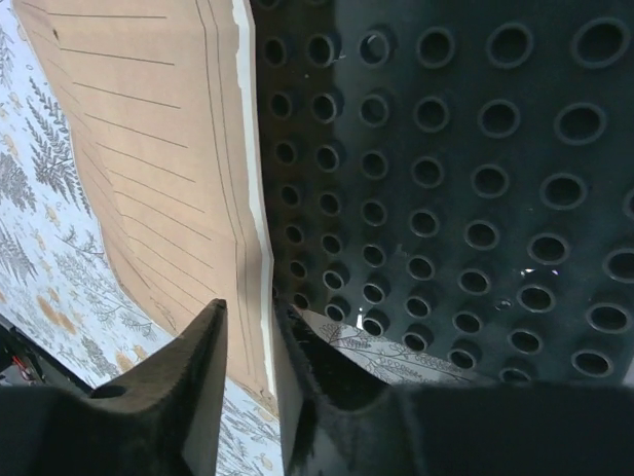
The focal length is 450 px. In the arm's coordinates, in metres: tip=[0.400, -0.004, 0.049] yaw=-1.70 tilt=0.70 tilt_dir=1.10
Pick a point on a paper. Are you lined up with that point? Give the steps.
Paper: at (146, 62)
Going straight down, the gripper lands at: (306, 255)
Error right in the picture ≈ -0.073 m
Error up in the picture ≈ 0.060 m
Picture right, in the arm's axes = (cos(yaw), sin(yaw)) = (cos(-1.70), sin(-1.70)) = (-0.129, -0.992)
Picture up, in the arm's axes = (-sin(yaw), cos(yaw)) = (0.992, -0.129)
Move = error right × picture right + error up × picture up = -0.073 × (-0.129, -0.992) + 0.060 × (0.992, -0.129) = (0.069, 0.065) m
Goal = tip + move = (0.400, -0.004) + (0.069, 0.065) = (0.469, 0.061) m
Distance to move = √(0.069² + 0.065²) = 0.095 m
Lined up (within 0.02 m)? 0.095 ≥ 0.02, so no
